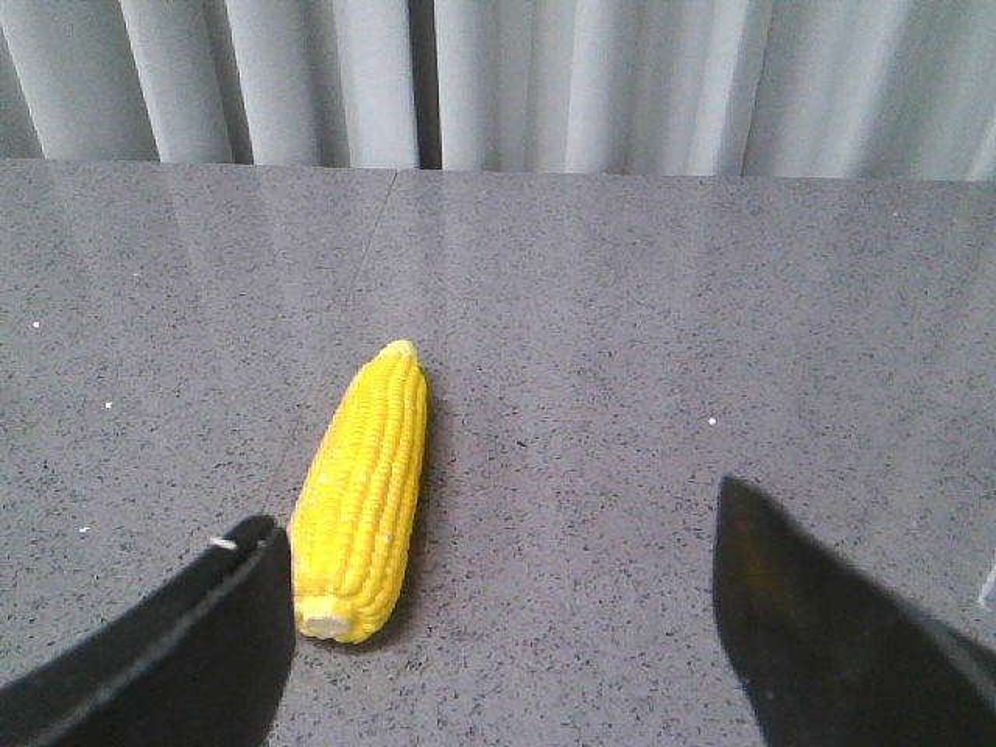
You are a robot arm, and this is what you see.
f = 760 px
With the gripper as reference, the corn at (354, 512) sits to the left.
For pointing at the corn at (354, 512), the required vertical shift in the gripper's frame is down.
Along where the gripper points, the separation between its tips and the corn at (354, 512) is 16.7 centimeters.
